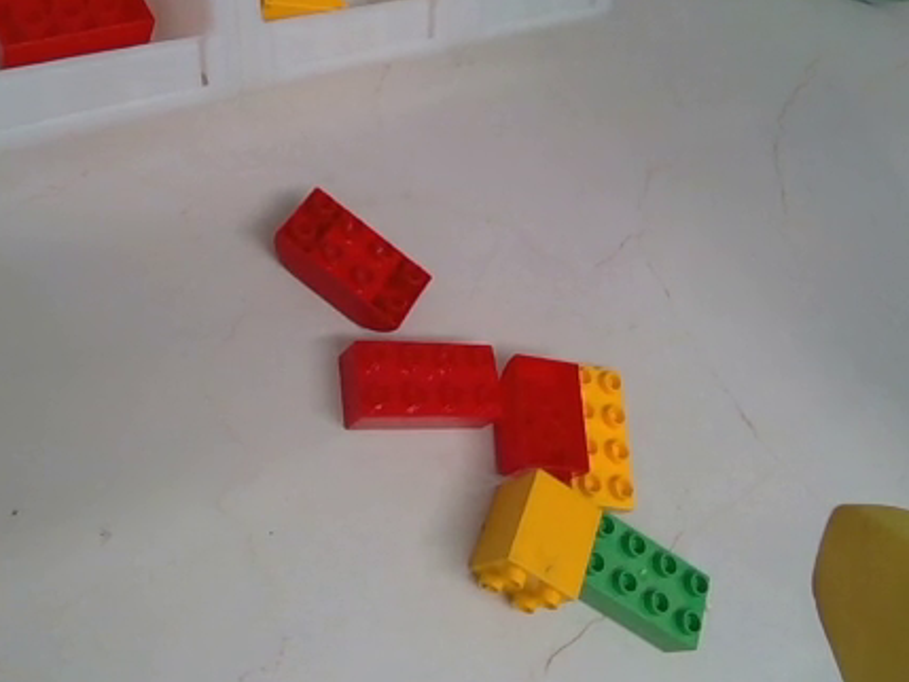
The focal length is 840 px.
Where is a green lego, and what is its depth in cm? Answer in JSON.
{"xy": [645, 587], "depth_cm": 33.2}
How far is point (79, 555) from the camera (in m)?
0.276
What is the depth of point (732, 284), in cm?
45.9
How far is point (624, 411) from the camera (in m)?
0.376
